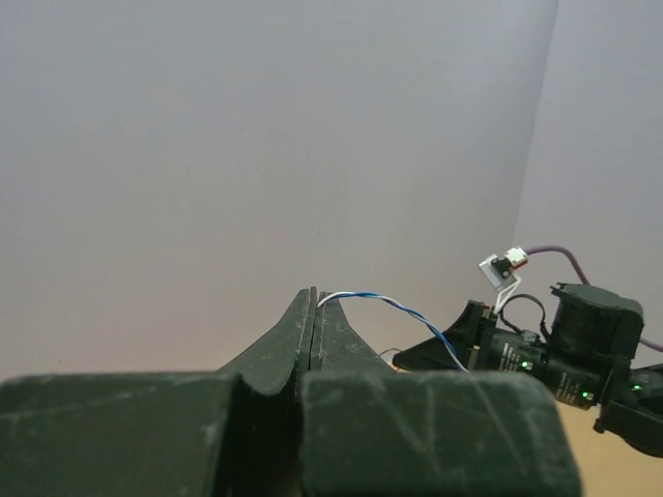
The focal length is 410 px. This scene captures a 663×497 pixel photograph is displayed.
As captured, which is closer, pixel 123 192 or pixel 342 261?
pixel 123 192

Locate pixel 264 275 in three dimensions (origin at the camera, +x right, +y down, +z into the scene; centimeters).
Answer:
(-12.7, 3.9, 73.7)

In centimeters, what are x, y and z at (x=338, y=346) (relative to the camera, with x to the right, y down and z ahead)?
(0.1, 2.1, 9.1)

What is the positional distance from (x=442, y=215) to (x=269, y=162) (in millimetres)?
407

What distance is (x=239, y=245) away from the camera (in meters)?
0.699

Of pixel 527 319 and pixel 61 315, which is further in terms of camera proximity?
pixel 527 319

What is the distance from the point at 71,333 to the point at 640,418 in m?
0.726

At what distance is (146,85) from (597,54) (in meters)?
0.830

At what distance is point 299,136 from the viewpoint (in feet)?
2.246

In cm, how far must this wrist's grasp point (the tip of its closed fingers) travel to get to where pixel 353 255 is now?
66.1

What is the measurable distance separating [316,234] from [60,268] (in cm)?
40.9

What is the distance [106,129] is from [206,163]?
142 mm

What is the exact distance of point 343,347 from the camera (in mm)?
91

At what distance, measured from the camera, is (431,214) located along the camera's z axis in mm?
867

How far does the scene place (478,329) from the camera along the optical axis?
431mm

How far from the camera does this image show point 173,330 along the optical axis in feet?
2.274

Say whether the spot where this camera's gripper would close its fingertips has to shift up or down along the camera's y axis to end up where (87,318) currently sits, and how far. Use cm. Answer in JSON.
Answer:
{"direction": "down", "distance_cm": 8.4}

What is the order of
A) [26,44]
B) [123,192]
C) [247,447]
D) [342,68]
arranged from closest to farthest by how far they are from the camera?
[247,447], [26,44], [123,192], [342,68]

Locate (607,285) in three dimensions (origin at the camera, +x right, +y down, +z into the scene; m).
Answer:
(0.560, 0.064, 0.823)

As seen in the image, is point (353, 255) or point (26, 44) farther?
point (353, 255)

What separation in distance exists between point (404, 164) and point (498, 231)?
33.8 centimetres

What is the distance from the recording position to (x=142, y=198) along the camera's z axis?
60.7cm

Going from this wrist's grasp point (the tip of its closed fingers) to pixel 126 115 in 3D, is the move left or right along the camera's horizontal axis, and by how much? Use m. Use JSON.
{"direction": "left", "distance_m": 0.285}

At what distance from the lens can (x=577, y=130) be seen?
0.846 m

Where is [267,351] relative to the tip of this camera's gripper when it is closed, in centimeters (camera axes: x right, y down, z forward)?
(-0.9, 0.5, -6.0)

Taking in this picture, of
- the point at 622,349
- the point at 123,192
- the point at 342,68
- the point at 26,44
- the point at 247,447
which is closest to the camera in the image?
the point at 247,447

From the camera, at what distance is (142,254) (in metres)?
0.632
